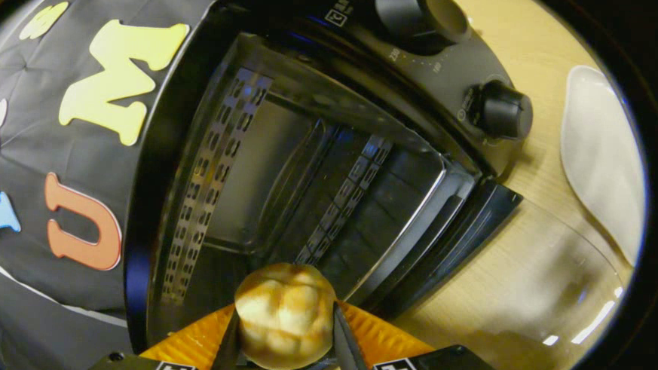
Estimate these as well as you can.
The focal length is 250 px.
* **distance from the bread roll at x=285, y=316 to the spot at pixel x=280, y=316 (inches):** 0.1
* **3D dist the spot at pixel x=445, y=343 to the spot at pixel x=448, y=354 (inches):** 4.6
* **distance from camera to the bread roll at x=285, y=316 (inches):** 4.1
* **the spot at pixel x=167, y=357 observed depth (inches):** 2.1
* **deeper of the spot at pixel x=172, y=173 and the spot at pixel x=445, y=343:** spot at pixel x=445, y=343
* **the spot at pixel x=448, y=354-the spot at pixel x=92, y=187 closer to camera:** spot at pixel x=448, y=354
